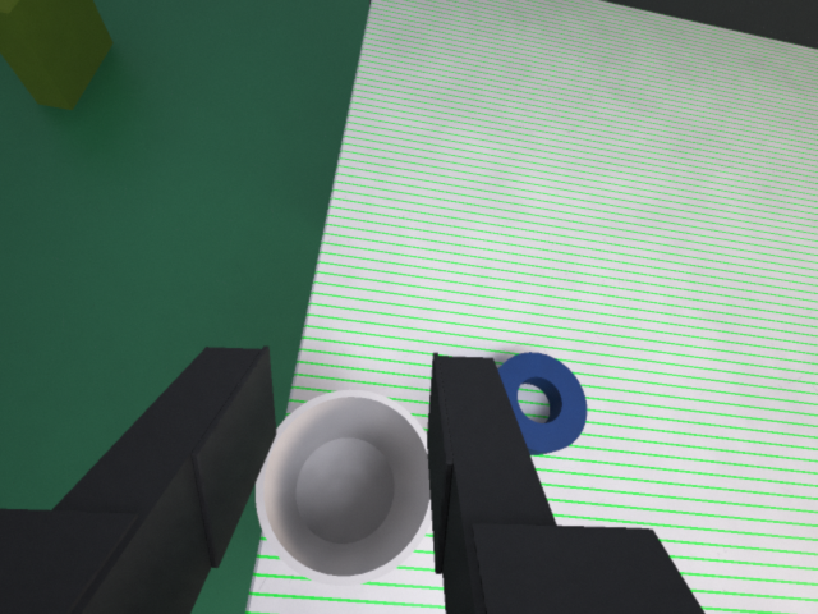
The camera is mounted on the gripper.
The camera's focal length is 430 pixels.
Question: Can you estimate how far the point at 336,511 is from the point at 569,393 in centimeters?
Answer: 17 centimetres

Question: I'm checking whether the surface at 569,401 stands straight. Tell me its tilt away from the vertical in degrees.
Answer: 90 degrees

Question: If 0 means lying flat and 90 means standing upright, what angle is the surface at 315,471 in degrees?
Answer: 0 degrees

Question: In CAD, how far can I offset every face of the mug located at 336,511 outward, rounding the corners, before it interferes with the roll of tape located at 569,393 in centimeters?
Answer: 3 centimetres

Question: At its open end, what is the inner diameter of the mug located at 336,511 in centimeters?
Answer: 7 centimetres

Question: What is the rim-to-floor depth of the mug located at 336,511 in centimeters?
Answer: 9 centimetres

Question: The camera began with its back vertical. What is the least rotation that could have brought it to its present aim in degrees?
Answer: 63 degrees

